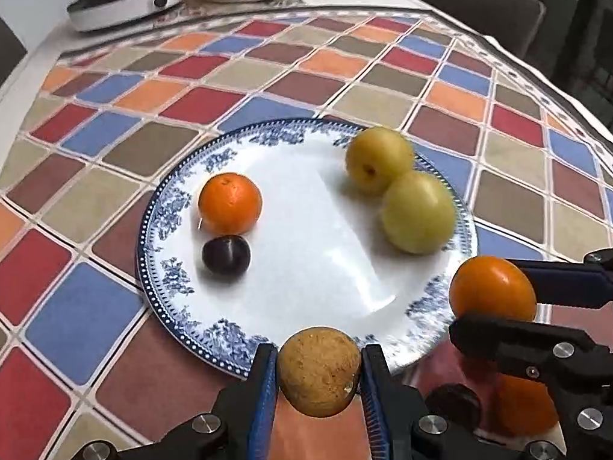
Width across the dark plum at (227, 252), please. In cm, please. 2.7 centimeters
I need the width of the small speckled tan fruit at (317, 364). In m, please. 0.025 meters
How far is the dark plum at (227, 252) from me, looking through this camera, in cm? 20.0 centimeters
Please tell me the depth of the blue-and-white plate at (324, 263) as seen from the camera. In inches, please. 8.8 inches
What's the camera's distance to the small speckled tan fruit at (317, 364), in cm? 10.7 centimeters
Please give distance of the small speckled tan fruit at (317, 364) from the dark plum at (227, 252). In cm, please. 11.1 centimeters
